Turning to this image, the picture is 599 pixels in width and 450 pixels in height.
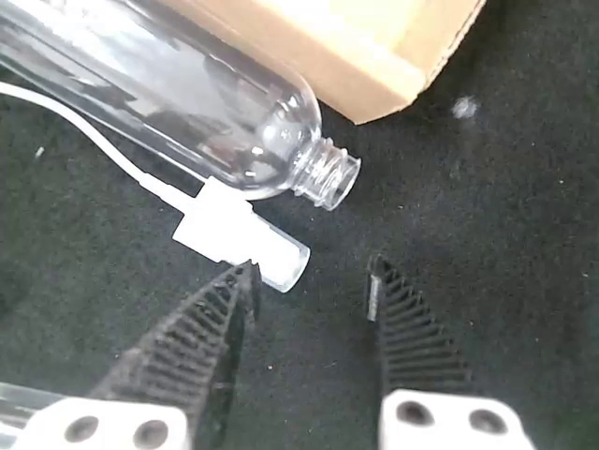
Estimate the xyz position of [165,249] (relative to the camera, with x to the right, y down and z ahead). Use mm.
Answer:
(-44, 10, 145)

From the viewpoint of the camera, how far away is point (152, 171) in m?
0.142

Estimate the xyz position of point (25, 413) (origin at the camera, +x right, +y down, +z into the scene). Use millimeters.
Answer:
(-92, 66, 144)

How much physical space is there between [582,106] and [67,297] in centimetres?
18.8

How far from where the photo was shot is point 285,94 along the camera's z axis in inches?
4.46

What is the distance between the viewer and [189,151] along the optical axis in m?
0.119

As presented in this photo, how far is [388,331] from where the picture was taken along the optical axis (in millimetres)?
100

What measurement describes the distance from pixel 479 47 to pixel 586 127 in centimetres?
4.7

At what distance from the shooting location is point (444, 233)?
14.9 cm

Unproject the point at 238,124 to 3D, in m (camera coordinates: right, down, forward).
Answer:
(-0.015, -0.026, 0.113)

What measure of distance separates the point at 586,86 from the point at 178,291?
0.157 m

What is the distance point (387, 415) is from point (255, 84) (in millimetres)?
84

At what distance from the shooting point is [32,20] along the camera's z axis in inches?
4.25

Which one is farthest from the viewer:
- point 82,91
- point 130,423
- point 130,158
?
point 130,158

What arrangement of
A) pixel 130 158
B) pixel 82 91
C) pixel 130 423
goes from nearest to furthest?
pixel 130 423 → pixel 82 91 → pixel 130 158

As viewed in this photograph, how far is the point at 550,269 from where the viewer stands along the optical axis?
0.153 meters

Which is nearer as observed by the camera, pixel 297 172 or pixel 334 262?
pixel 297 172

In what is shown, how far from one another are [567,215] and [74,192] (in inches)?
6.70

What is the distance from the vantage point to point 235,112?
0.370 feet

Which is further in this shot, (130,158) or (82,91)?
(130,158)

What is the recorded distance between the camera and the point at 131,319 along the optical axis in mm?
146

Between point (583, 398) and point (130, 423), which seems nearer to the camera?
point (130, 423)

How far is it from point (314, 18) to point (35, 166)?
0.344 ft
